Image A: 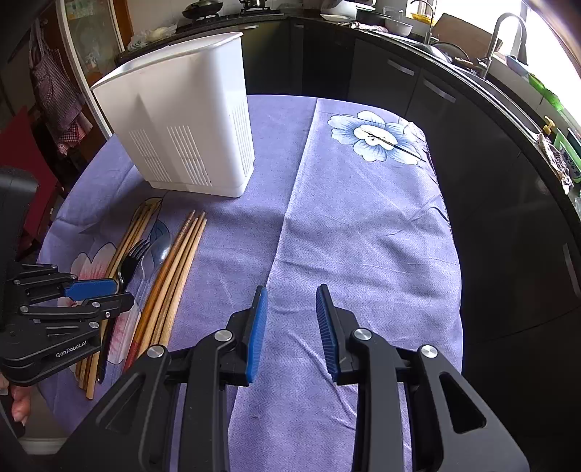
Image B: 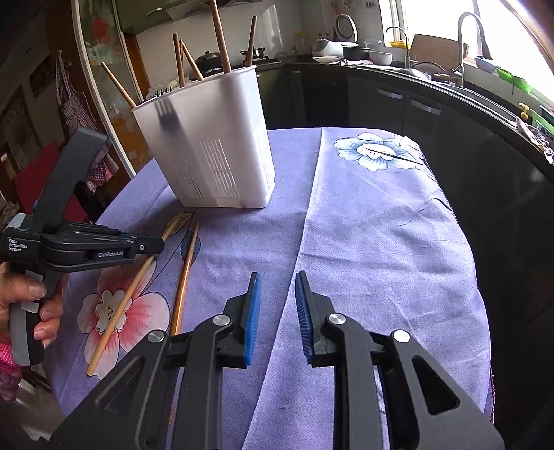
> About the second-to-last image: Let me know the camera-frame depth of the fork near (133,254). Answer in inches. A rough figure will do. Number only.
8
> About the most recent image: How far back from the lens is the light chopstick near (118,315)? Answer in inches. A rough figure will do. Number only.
7
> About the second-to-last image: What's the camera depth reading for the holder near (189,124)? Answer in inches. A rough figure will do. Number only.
6
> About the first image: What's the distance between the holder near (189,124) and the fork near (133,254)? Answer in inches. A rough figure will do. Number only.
6
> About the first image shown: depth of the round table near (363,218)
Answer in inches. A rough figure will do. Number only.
8
